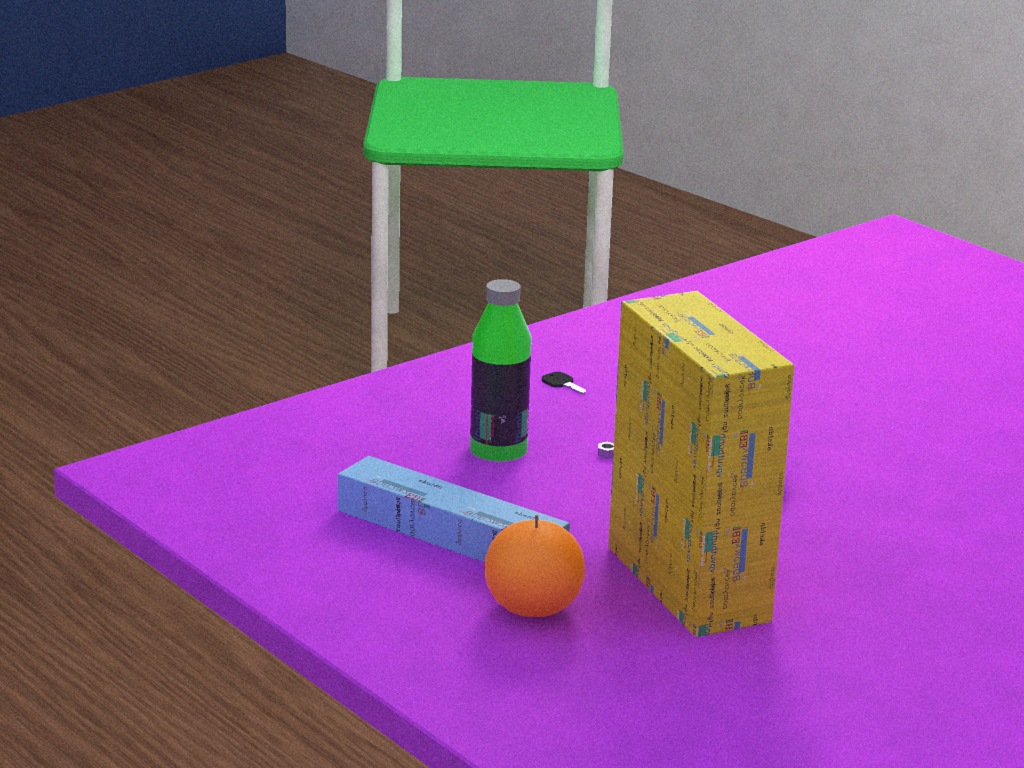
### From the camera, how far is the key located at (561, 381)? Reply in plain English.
The camera is 2.22 m from the key located at (561, 381).

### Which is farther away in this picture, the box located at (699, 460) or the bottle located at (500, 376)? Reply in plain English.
Probably the bottle.

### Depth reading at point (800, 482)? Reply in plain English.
Its depth is about 2.05 m.

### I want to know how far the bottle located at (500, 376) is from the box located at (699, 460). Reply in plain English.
~0.33 m

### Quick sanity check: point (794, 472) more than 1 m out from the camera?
yes

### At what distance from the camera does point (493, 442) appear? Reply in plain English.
The depth is 2.06 m.

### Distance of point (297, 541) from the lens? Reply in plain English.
Close to 1.92 m.

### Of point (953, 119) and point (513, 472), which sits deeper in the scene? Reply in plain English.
Probably point (953, 119).

